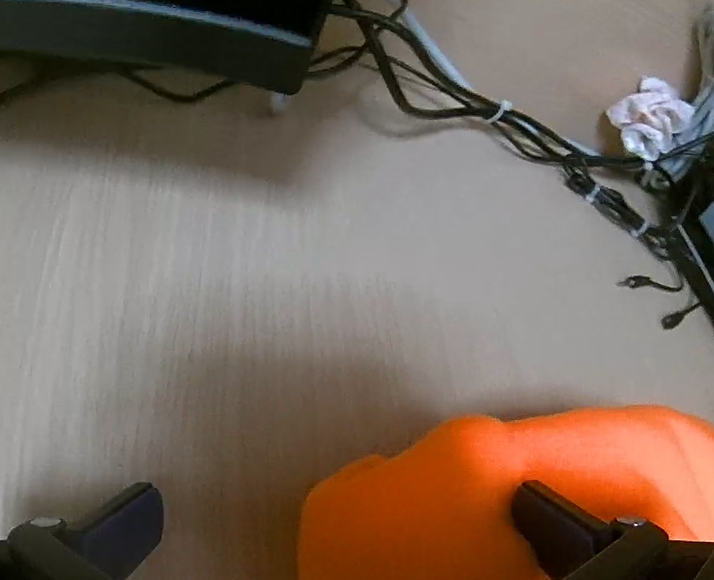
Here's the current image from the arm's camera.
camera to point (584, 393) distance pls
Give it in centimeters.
25 cm
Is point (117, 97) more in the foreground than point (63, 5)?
No
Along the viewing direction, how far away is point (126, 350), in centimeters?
17 cm
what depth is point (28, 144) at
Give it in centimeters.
21 cm
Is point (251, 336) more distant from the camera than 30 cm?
No
